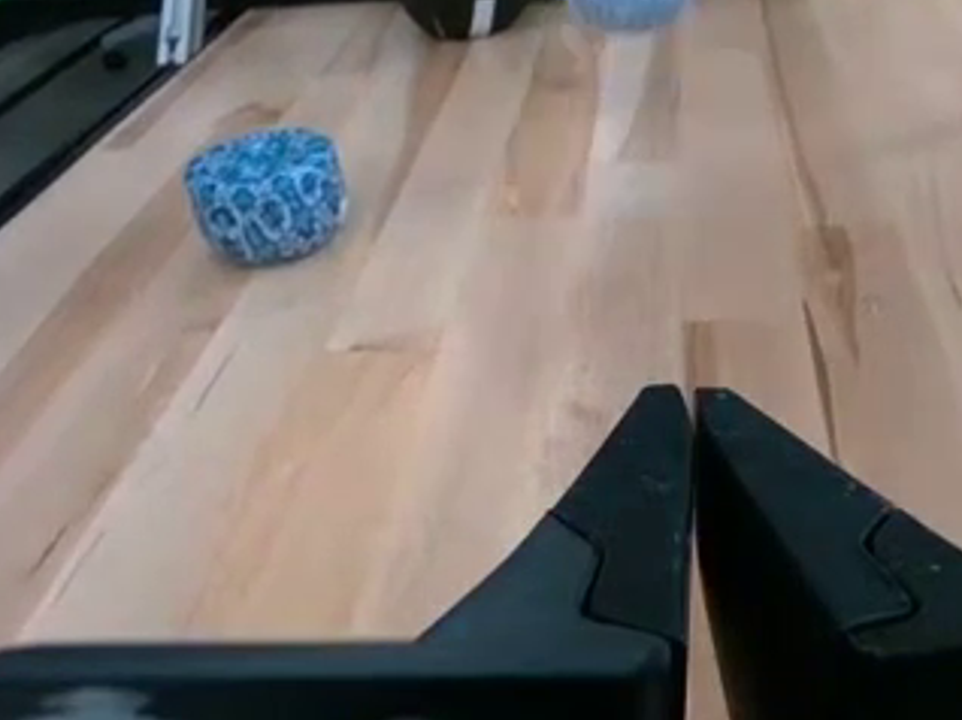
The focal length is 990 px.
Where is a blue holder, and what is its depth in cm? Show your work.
Location: (264, 176)
Edge pixels: (198, 218), (343, 176)
Size in pixels = sqrt((343 - 198)**2 + (218 - 176)**2) = 151 px
True size ~ 6.0 cm
Distance from the camera = focal length * true size / size in pixels = 990 * 6.0 / 151 = 39.3 cm
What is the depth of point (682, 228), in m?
0.413
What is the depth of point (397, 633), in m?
0.248
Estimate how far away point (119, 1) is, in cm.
74.5
